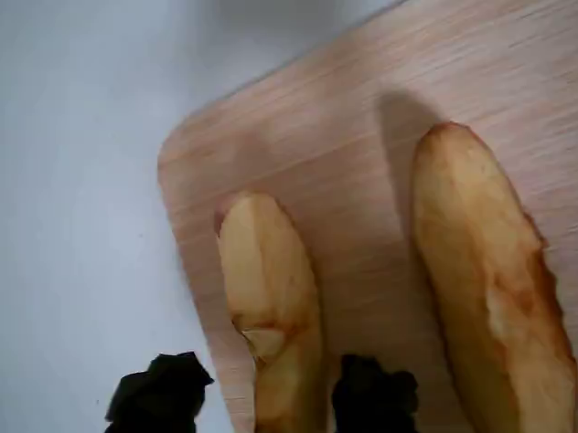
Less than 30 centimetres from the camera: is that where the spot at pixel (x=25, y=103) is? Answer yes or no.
yes

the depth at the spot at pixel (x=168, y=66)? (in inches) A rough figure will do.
roughly 6 inches

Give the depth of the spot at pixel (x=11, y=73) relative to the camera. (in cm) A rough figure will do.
roughly 20 centimetres

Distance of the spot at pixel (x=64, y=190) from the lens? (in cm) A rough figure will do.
roughly 18 centimetres

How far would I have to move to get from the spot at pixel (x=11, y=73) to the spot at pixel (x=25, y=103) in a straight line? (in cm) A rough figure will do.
roughly 3 centimetres

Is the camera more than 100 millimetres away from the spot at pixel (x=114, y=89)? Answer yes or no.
yes

